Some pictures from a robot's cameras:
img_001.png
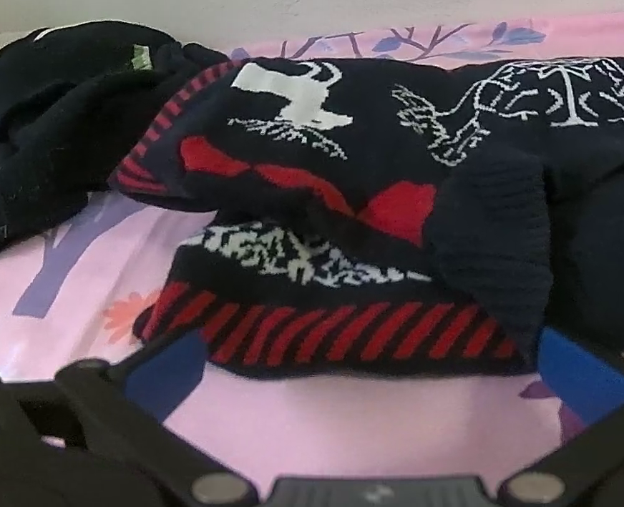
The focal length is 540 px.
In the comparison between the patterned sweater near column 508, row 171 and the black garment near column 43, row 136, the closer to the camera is the patterned sweater.
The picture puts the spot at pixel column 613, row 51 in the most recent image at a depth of 39 centimetres.
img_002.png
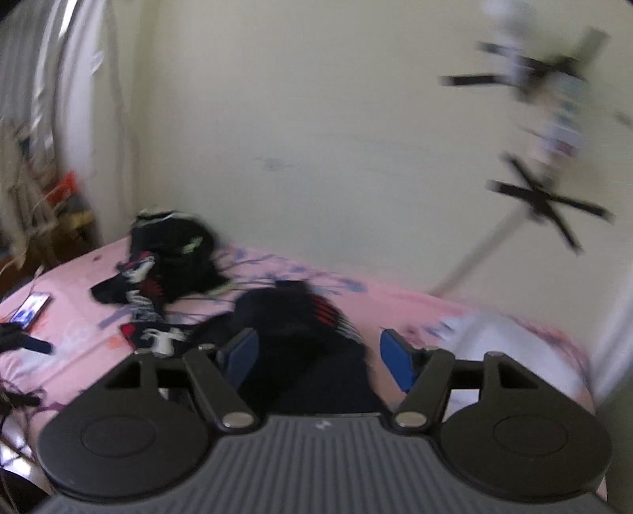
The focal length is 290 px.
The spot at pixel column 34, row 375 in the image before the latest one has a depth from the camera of 18 centimetres.
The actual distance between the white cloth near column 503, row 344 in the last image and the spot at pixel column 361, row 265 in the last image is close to 32 centimetres.
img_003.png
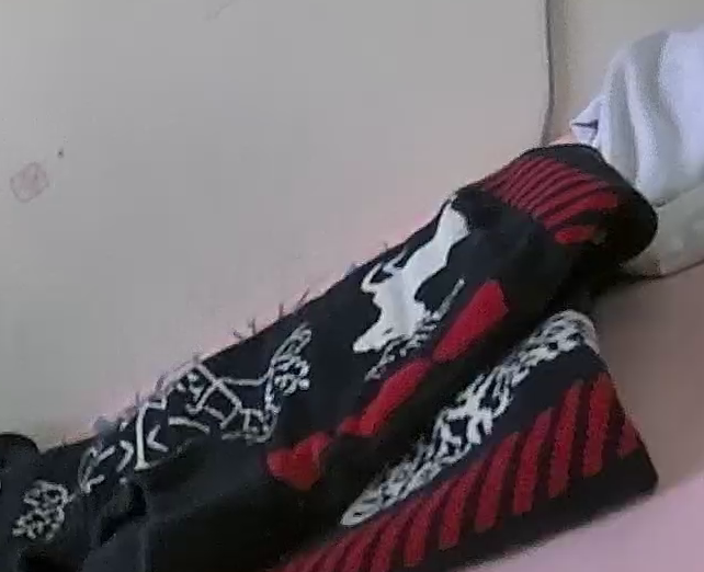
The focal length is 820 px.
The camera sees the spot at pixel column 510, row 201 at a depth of 27 centimetres.
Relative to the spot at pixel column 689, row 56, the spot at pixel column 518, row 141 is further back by 17 centimetres.
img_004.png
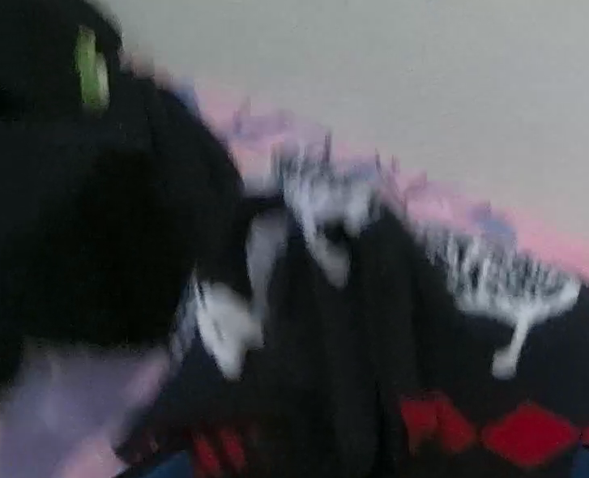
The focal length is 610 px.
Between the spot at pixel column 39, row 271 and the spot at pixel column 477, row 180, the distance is 38 centimetres.
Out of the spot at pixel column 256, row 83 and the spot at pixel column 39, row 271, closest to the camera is the spot at pixel column 39, row 271.
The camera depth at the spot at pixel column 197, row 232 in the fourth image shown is 22 centimetres.
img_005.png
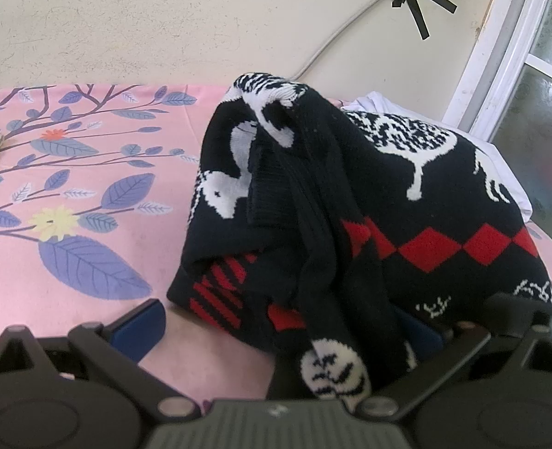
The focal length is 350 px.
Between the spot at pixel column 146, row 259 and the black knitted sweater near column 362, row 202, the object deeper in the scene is the spot at pixel column 146, row 259.
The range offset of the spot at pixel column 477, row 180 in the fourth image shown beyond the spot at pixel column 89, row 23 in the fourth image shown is 19 centimetres.
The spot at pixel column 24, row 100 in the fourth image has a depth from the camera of 22 centimetres.
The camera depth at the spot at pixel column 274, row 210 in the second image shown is 63 centimetres.
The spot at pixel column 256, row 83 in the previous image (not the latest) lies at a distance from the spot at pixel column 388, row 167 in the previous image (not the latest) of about 12 centimetres.
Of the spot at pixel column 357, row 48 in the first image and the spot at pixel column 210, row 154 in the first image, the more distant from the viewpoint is the spot at pixel column 357, row 48 in the first image.
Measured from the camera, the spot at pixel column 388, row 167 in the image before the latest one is 45 centimetres away.
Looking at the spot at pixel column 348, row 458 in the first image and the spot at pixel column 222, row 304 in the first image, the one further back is the spot at pixel column 222, row 304 in the first image.
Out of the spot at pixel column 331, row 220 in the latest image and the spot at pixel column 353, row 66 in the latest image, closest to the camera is the spot at pixel column 331, row 220 in the latest image.
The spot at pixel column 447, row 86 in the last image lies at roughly 57 centimetres from the camera.
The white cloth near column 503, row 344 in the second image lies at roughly 34 centimetres from the camera.
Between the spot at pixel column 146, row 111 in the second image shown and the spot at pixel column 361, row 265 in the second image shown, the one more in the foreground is the spot at pixel column 361, row 265 in the second image shown.
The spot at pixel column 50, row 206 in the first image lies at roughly 26 centimetres from the camera.
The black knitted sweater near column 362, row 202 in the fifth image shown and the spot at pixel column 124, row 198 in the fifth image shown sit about 15 centimetres from each other.
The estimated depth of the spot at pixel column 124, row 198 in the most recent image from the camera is 20 centimetres.
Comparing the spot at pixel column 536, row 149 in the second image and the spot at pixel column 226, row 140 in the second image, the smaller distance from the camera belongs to the spot at pixel column 536, row 149 in the second image.
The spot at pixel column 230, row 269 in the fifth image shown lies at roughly 14 centimetres from the camera.
